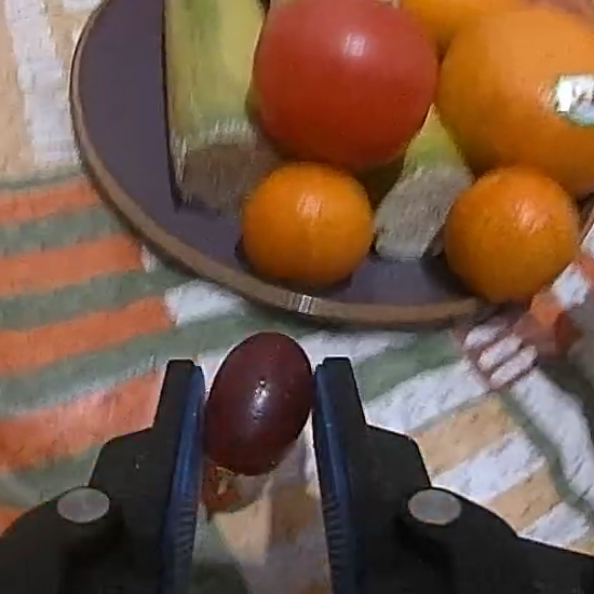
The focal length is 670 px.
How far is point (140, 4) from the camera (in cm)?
23.8
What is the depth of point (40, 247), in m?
0.18
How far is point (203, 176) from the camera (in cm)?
18.8
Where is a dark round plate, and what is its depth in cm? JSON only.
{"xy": [120, 53], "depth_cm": 22.3}
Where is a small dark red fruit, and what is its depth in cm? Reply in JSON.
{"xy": [264, 385], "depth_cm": 11.3}
